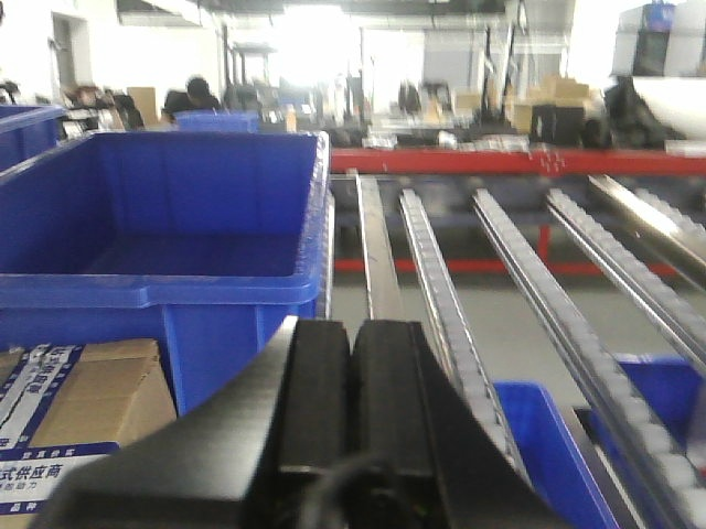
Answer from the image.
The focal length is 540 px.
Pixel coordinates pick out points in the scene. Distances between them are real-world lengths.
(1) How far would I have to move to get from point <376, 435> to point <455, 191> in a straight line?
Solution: 103.7 centimeters
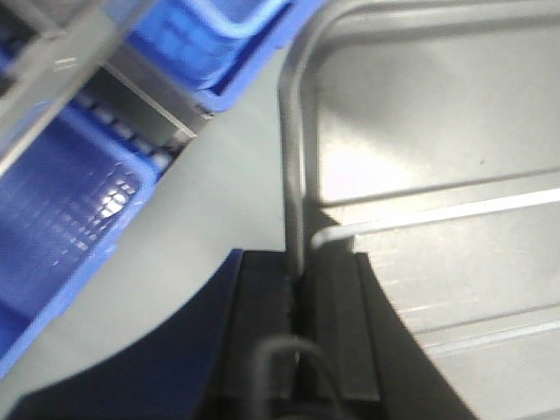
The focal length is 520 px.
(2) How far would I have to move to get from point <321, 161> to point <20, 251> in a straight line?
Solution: 81.2 centimeters
